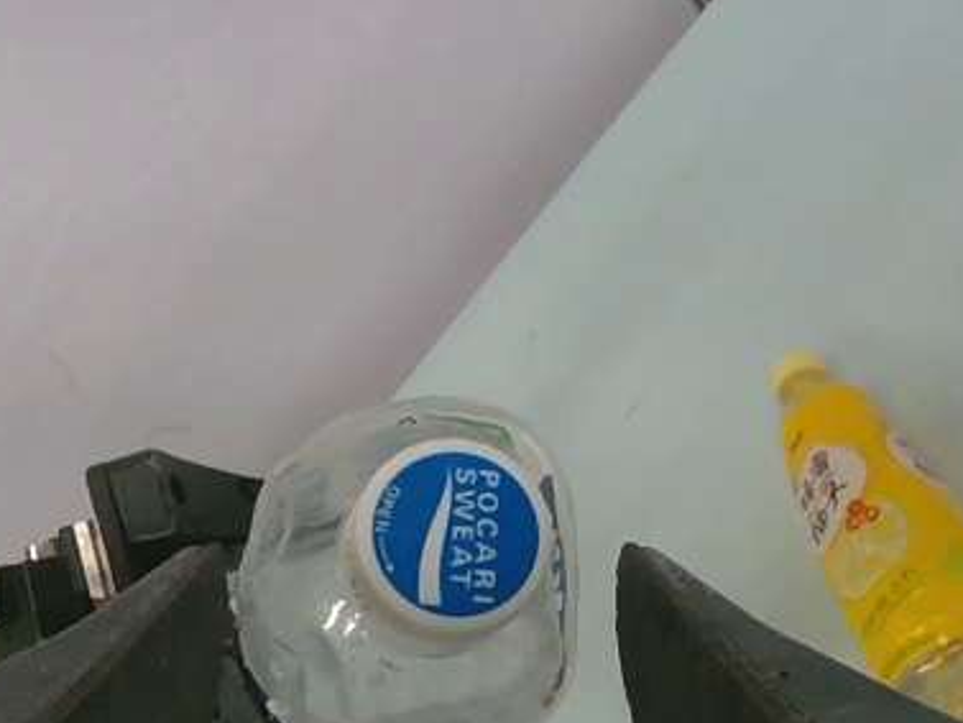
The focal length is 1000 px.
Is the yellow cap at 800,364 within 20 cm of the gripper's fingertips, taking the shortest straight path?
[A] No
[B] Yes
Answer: [A] No
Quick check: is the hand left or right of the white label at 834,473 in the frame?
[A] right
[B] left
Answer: [B] left
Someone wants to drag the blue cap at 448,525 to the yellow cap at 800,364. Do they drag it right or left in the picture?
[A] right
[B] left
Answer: [A] right
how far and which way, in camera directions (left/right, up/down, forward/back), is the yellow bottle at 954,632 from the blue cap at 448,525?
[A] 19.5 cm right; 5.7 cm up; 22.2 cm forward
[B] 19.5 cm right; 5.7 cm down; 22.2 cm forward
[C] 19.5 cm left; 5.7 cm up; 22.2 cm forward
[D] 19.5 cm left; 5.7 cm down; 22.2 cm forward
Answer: [B] 19.5 cm right; 5.7 cm down; 22.2 cm forward
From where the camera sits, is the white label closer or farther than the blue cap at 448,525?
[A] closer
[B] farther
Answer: [B] farther
